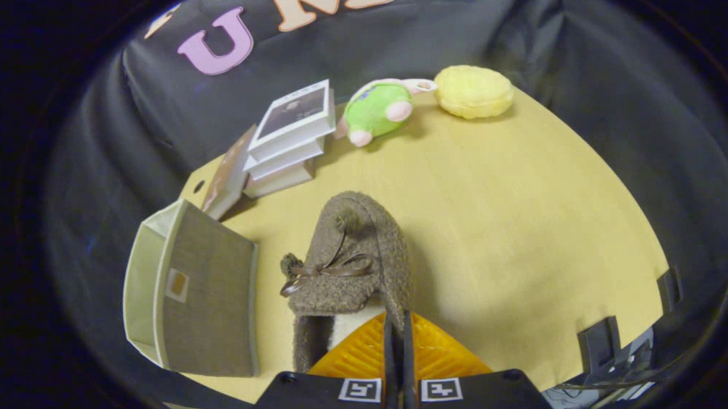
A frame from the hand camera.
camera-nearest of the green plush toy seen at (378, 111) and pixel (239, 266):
pixel (239, 266)
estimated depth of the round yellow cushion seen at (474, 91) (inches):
15
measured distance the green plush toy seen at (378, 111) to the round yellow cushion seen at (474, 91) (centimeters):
19
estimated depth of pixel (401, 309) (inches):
5
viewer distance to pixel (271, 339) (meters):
0.28
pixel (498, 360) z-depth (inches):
7
